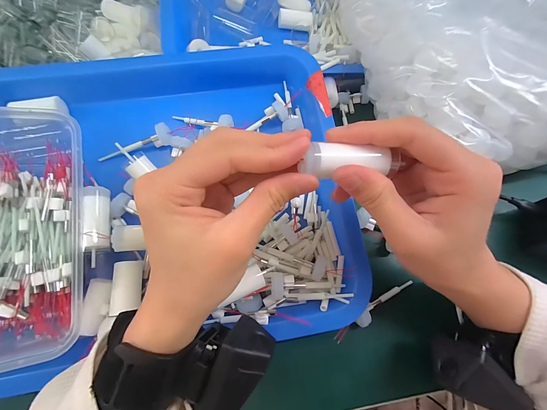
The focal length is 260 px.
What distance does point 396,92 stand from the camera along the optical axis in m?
0.24

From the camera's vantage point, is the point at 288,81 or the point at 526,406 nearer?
the point at 526,406

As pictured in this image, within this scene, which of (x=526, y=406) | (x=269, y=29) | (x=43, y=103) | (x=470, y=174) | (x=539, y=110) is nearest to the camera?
(x=470, y=174)

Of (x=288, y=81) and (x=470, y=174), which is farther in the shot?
(x=288, y=81)

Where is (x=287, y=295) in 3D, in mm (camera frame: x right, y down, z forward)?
(12, 73, 210)

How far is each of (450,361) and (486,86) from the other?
20.9 centimetres

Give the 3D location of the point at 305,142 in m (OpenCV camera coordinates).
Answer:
(0.017, -0.032, 0.131)

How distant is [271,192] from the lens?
5.29 inches

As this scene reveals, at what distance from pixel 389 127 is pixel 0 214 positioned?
0.26m

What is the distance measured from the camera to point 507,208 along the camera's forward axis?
244 mm

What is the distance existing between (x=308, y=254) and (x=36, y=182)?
222 mm

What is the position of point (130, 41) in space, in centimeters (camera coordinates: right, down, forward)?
(-15.4, -17.7, 28.1)

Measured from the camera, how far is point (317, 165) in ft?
0.44

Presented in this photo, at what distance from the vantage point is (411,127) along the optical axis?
12.5cm

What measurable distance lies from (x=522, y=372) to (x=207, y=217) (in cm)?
21.5

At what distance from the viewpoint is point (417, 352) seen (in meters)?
0.20

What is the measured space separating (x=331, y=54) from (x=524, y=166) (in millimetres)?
220

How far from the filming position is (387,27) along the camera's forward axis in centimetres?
24.9

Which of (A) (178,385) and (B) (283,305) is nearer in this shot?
(A) (178,385)

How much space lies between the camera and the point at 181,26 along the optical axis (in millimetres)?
277

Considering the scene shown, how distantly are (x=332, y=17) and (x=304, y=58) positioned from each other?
5.00 inches

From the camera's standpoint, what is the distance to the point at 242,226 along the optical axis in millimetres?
128

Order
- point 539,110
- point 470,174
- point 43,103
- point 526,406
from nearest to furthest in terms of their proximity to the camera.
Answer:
point 470,174, point 526,406, point 539,110, point 43,103
